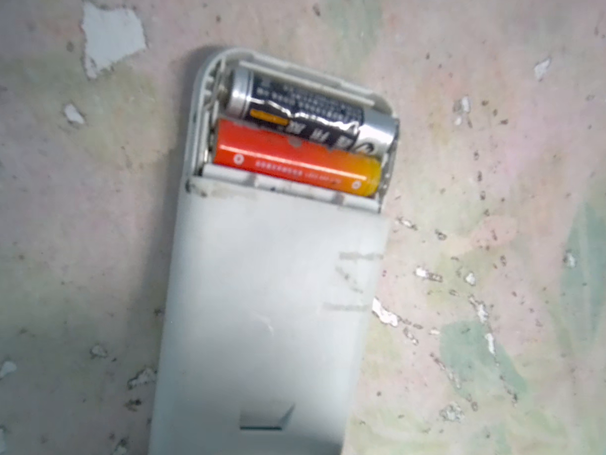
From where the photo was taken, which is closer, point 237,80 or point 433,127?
point 237,80

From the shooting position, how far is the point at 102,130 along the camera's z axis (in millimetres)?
78

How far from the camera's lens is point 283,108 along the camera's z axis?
82mm

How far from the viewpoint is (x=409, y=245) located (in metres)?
0.114

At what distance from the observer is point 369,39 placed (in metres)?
0.106

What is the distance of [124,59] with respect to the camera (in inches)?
3.15

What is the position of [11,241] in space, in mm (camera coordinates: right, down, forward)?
(-70, 3, 70)

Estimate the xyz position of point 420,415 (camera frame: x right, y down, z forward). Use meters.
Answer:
(0.041, 0.063, 0.120)

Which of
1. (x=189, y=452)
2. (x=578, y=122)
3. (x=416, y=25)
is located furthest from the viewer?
(x=578, y=122)

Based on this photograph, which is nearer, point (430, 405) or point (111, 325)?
point (111, 325)

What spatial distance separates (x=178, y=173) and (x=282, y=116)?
0.029 metres

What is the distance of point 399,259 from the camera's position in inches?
4.46

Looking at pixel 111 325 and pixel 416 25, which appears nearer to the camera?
pixel 111 325

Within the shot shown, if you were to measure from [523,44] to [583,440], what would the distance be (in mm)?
147

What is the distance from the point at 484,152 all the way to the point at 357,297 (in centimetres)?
6.8

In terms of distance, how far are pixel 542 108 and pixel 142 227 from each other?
0.132m

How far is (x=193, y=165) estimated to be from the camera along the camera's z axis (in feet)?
0.250

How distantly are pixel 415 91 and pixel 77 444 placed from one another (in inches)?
5.30

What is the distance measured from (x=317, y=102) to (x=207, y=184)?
0.106 feet

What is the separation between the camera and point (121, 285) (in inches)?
3.14

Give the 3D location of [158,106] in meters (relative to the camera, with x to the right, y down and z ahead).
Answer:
(-0.037, -0.028, 0.083)

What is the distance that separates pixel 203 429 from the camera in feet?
0.234

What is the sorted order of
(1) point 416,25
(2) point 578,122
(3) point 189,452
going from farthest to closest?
(2) point 578,122
(1) point 416,25
(3) point 189,452
